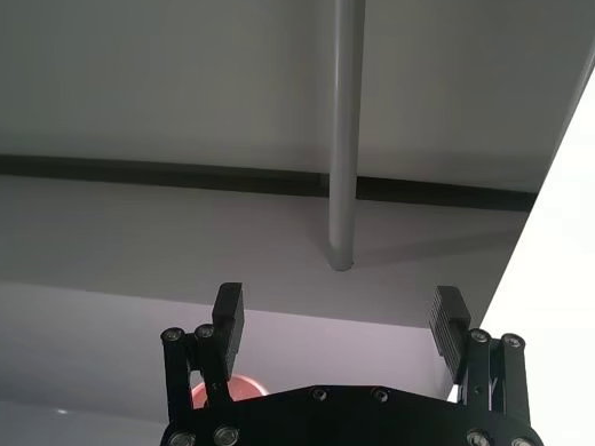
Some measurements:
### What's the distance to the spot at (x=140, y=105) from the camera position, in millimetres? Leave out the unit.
1014

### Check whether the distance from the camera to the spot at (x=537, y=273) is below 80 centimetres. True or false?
True

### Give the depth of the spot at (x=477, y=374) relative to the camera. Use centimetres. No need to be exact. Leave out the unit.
13

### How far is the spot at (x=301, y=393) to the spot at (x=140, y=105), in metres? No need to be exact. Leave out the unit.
1.01

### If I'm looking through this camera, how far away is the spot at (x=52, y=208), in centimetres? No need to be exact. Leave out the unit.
108

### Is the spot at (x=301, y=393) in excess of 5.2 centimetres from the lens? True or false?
True

